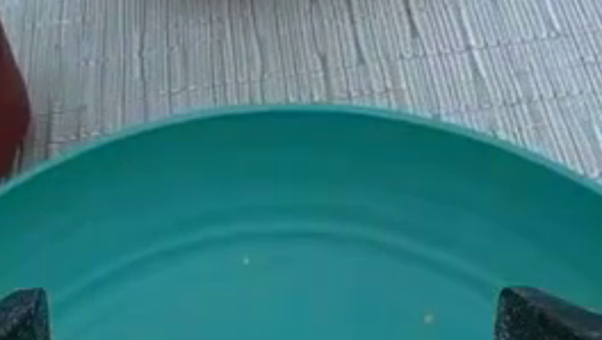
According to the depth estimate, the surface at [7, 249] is 19.7 centimetres from the camera.
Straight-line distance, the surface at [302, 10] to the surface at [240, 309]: 12.2 centimetres.
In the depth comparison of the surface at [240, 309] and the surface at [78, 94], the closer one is the surface at [240, 309].
